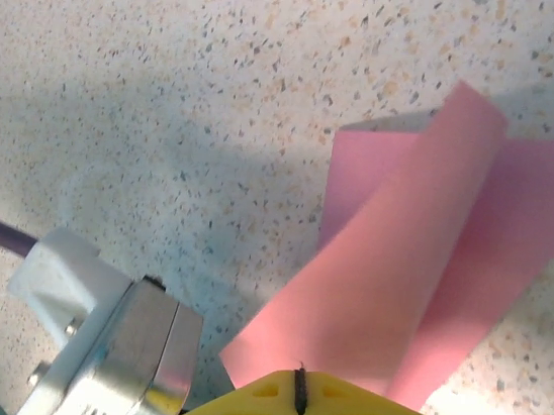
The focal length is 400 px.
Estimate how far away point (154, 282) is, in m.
0.120
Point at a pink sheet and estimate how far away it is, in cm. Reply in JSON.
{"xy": [424, 186], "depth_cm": 10.7}
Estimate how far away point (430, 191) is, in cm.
10.6
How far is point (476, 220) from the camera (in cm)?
11.0
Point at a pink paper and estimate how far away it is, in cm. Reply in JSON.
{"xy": [381, 270], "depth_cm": 11.3}
